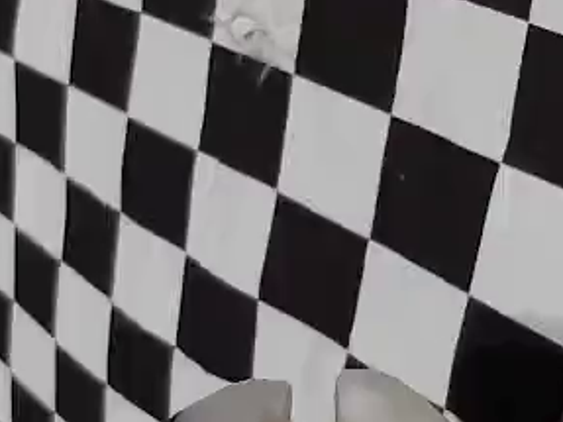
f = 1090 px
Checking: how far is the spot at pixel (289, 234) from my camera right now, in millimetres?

Maybe 177 millimeters.

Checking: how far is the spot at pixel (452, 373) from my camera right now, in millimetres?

Maybe 158 millimeters.

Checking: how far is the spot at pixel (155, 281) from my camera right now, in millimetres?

Maybe 206 millimeters.

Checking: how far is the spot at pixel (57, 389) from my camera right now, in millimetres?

Maybe 244 millimeters.

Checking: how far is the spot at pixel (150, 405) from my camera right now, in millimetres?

Maybe 216 millimeters.

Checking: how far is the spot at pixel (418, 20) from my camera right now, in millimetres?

Maybe 149 millimeters.

